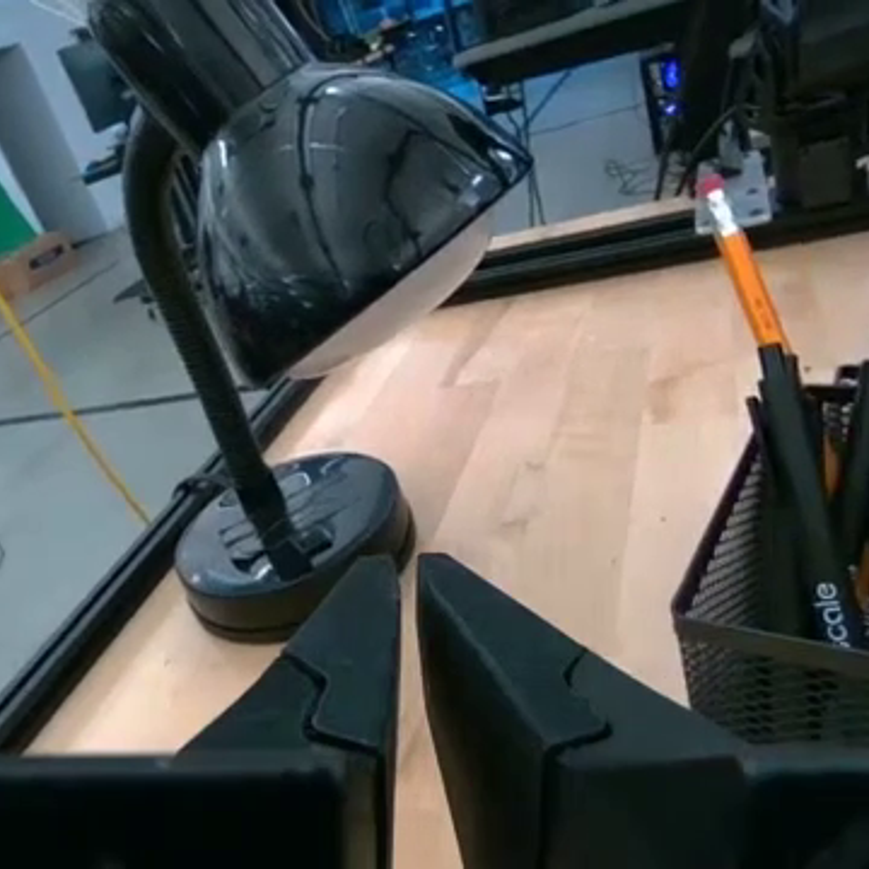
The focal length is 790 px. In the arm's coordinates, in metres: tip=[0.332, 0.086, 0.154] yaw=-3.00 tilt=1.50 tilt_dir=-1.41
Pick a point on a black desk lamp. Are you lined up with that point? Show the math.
Black desk lamp: at (358, 170)
Where the gripper would land if lowered vertically: below the image
Gap right in the image ≈ 0.012 m
Gap up in the image ≈ 0.177 m
Image right, in the arm's axes = (cos(yaw), sin(yaw)) = (cos(-3.00), sin(-3.00)) = (-0.990, -0.141)
Image up, in the arm's axes = (-sin(yaw), cos(yaw)) = (0.141, -0.990)
Move = gap right × image right + gap up × image up = 0.012 × (-0.990, -0.141) + 0.177 × (0.141, -0.990) = (0.013, -0.177) m
Goal = tip + move = (0.332, 0.086) + (0.013, -0.177) = (0.345, -0.091) m
Length of the move = √(0.013² + (-0.177)²) = 0.177 m
Lined up (within 0.02 m)? 0.177 ≥ 0.02, so no
